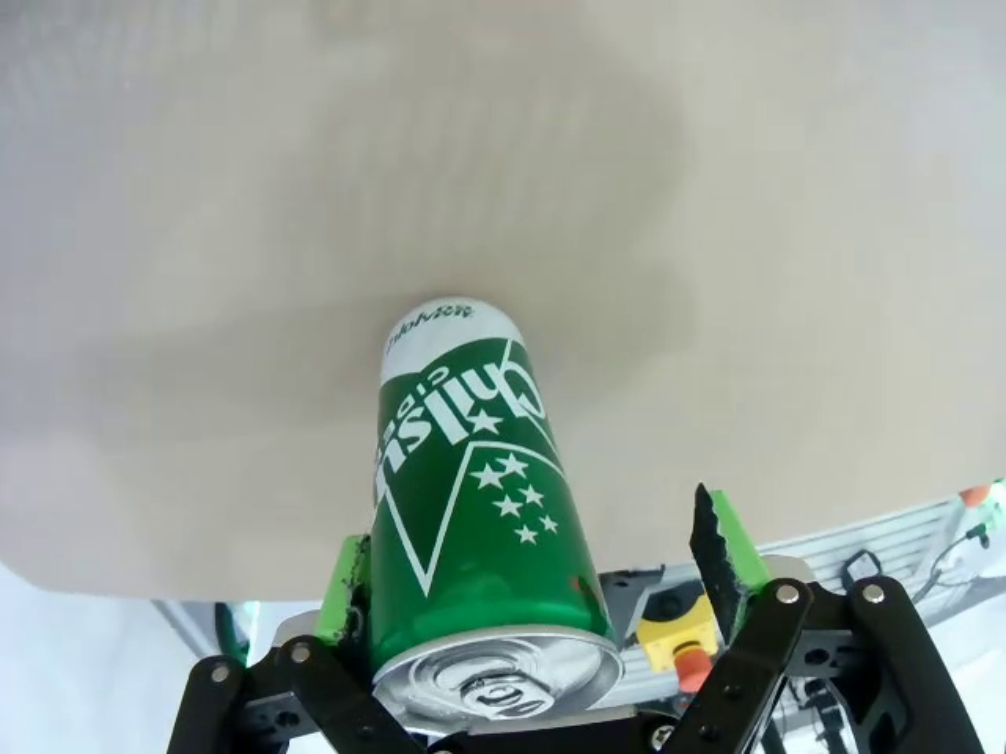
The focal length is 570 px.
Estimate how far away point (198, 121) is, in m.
0.152
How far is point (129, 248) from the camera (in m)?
0.172
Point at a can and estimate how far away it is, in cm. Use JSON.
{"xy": [488, 627], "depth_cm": 9.7}
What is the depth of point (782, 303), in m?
0.217
